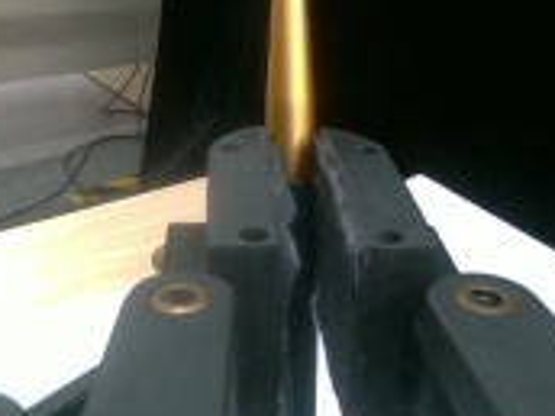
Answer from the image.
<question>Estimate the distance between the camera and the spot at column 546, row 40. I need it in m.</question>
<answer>1.18 m.</answer>
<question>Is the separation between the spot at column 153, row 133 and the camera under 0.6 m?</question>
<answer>No.</answer>
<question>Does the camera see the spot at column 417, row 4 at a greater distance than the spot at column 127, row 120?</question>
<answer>No.</answer>
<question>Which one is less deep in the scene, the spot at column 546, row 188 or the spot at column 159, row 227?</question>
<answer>The spot at column 159, row 227.</answer>
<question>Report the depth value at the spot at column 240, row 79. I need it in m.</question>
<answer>1.53 m.</answer>
